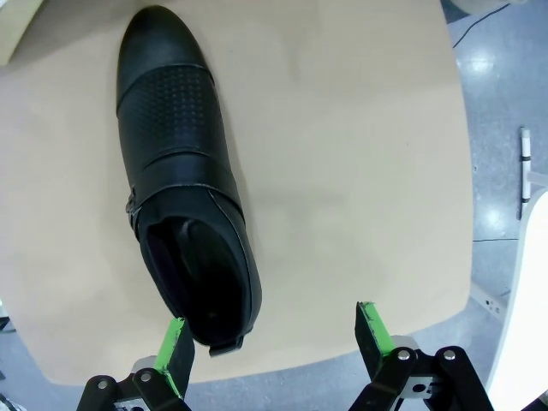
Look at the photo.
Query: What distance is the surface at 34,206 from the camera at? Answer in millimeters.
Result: 295
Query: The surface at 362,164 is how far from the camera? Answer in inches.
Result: 9.7
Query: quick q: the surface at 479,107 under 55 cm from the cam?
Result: Nope.
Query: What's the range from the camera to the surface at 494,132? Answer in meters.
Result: 0.983
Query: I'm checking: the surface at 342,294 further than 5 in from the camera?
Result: Yep.
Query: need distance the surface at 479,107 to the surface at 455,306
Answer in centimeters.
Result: 106.7
